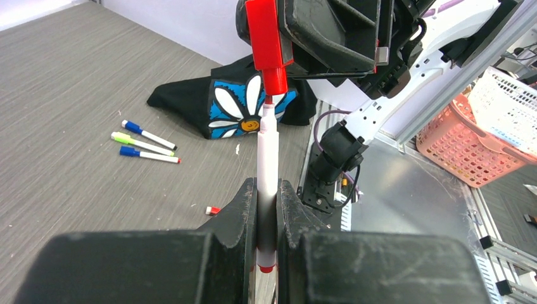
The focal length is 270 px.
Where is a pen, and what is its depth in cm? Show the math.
Pixel: (127, 125)
Opposite edges: (122, 122), (176, 149)
Size in the image = sqrt((176 - 122)**2 + (149 - 122)**2) = 60 px
True size ~ 11.2 cm
Distance = focal length * true size / size in the image = 270 * 11.2 / 60 = 50.4 cm
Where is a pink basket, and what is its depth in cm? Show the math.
Pixel: (478, 158)
Opposite edges: (435, 118), (501, 175)
Size in the image = sqrt((501 - 435)**2 + (175 - 118)**2) = 87 px
True size ~ 24.7 cm
Distance = focal length * true size / size in the image = 270 * 24.7 / 87 = 76.7 cm
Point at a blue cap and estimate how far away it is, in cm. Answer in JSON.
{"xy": [127, 151], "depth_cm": 48.2}
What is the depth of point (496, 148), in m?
0.737
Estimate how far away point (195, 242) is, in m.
0.040
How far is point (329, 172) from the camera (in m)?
0.585
